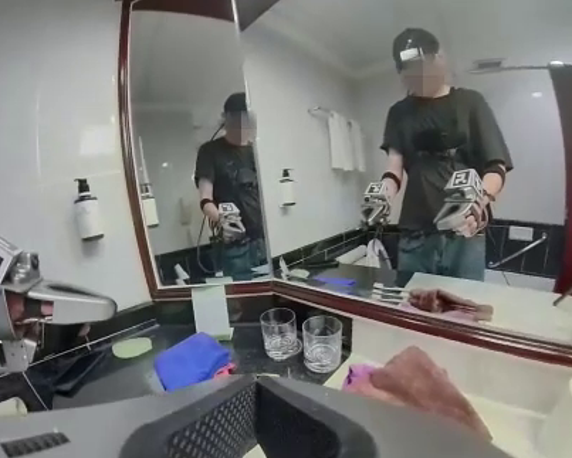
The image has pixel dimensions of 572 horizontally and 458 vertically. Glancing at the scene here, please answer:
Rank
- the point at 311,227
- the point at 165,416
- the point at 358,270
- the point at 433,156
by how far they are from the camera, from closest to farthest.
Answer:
the point at 165,416 → the point at 433,156 → the point at 358,270 → the point at 311,227

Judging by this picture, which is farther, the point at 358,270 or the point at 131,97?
the point at 358,270

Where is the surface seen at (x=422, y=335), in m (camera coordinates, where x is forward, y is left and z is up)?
(0.303, -0.233, -0.168)

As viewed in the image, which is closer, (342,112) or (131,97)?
(131,97)

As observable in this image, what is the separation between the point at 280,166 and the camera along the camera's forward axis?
3.308ft

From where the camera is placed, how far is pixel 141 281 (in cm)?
54.7

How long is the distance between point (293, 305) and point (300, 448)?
1.497 feet

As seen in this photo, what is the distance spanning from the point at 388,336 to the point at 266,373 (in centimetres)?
25.1

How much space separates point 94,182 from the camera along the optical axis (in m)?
0.458

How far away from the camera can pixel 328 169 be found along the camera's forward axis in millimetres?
1327

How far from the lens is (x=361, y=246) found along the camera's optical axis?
164.0 cm

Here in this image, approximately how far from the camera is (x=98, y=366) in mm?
356

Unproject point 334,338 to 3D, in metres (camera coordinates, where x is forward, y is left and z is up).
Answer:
(0.359, -0.093, -0.198)

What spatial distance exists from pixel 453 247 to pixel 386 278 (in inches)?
11.87

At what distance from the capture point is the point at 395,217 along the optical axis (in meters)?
1.672

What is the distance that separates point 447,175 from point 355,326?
2.393 feet

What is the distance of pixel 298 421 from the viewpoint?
0.064 meters

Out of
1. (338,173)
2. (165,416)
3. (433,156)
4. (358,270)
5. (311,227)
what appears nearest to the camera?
(165,416)

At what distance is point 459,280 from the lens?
2.356ft

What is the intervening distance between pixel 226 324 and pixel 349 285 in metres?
0.469

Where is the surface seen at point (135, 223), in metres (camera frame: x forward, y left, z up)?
(0.540, 0.437, 0.030)

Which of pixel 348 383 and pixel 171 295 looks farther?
pixel 171 295

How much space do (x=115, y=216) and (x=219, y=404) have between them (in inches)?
25.30
